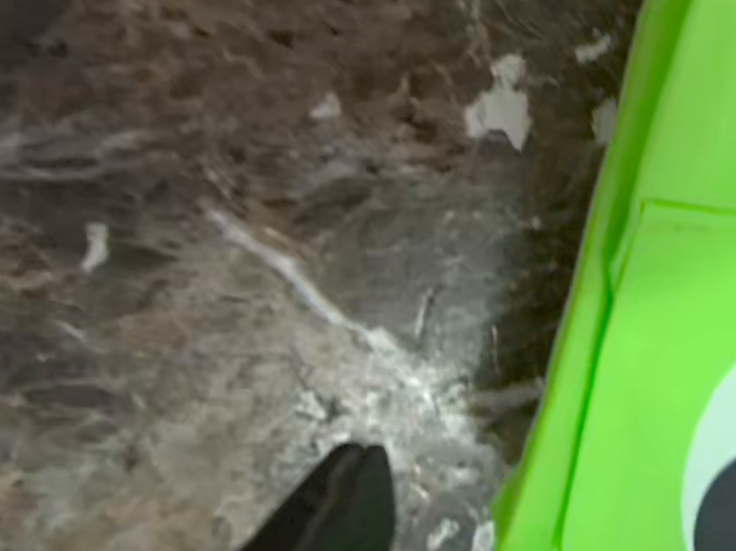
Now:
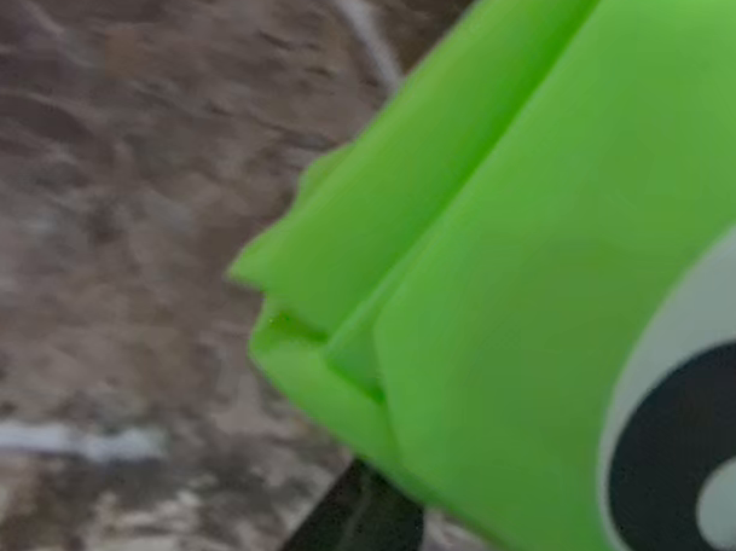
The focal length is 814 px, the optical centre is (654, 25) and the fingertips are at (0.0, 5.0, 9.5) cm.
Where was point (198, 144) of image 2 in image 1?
[191, 381]
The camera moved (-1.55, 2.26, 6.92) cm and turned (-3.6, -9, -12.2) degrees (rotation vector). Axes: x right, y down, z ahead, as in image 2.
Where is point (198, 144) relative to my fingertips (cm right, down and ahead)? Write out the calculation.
Same point in image 1: (191, 381)
Lens distortion: small
Corrected for the turn = (191, 381) rotated by (3.6, 9, 12.2) degrees = (302, 216)
Shift in x = 302 - 198 = 104 px
Pixels from centre = 302 - 654 = -352 px
Depth = (focal length * move right - pixels from centre * move ahead) / shift = (814 * (-1.55) - (-352) * 6.92) / 104 = (-1261.7 - (-2435.84)) / 104 = 1174.14 / 104 = 11.3 cm
Right of the camera: about -6.3 cm
Down from the camera: about 1.5 cm
From the fingertips = (right, down, depth) - fingertips = (-6.3, 1.5, 11.3) - (0.0, 5.0, 9.5) = (-6.3, -3.5, 1.8) cm
Would closing now pinch that exact spot? no
